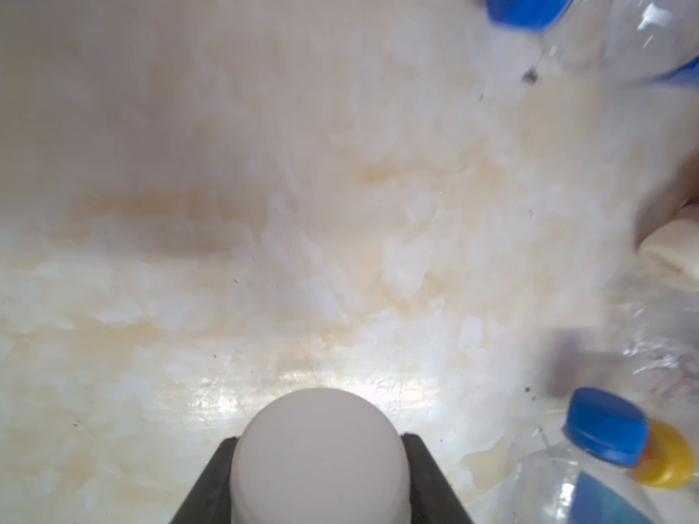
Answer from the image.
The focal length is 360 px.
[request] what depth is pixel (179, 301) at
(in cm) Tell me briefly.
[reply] Looks like 14.5 cm.
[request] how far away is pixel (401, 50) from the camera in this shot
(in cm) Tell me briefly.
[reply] 15.2 cm.
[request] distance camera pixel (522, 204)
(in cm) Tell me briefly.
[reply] Roughly 18.5 cm from the viewpoint.
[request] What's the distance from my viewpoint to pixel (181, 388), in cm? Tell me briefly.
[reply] Roughly 15.2 cm from the viewpoint.
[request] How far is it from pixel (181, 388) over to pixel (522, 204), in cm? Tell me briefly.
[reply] Somewhere around 18.2 cm.
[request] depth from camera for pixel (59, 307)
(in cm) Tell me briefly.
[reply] Roughly 13.1 cm.
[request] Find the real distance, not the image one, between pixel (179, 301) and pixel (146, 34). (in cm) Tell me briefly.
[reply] Somewhere around 9.7 cm.
